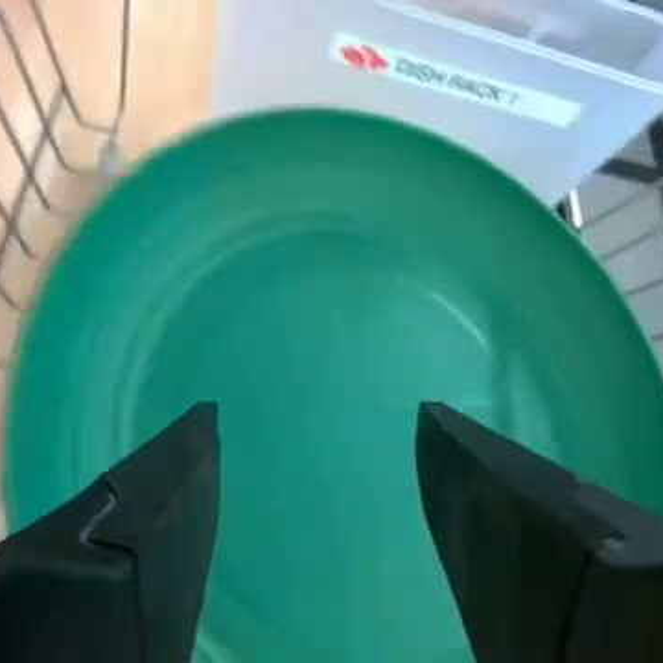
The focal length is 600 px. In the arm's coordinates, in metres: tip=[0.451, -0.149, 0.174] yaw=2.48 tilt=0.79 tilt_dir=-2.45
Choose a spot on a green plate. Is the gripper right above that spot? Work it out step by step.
Green plate: at (315, 277)
Going straight down, the gripper lands at: (219, 523)
Offset right in the picture ≈ 0.022 m
Offset up in the picture ≈ 0.082 m
Picture right, in the arm's axes = (cos(yaw), sin(yaw)) = (cos(2.48), sin(2.48)) = (-0.789, 0.614)
Picture up, in the arm's axes = (-sin(yaw), cos(yaw)) = (-0.614, -0.789)
Move = offset right × picture right + offset up × picture up = 0.022 × (-0.789, 0.614) + 0.082 × (-0.614, -0.789) = (-0.068, -0.051) m
Goal = tip + move = (0.451, -0.149) + (-0.068, -0.051) = (0.383, -0.200) m
Length of the move = √((-0.068)² + (-0.051)²) = 0.085 m
Lined up (within 0.02 m)? 0.085 ≥ 0.02, so no
